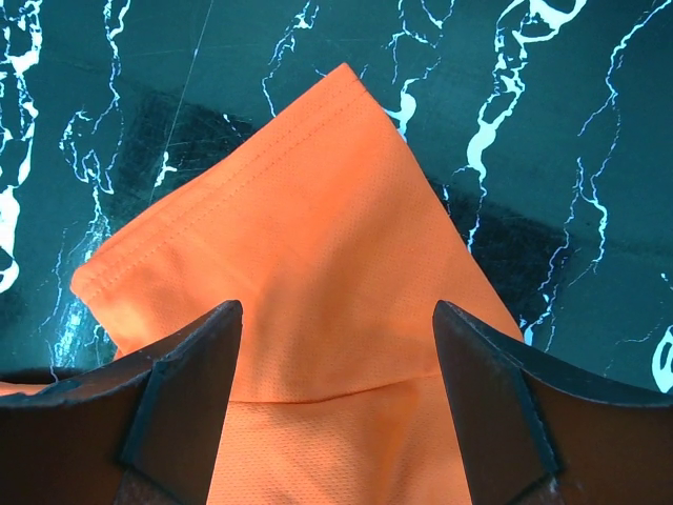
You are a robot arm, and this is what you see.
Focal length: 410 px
Which way is the orange cloth at (319, 226) from the fingertips, left or right, and how far?
Left 0.007 meters.
Measured only along the gripper's pointing direction, how far away from the fingertips is the orange cloth at (319, 226)?
Roughly 0.033 meters.
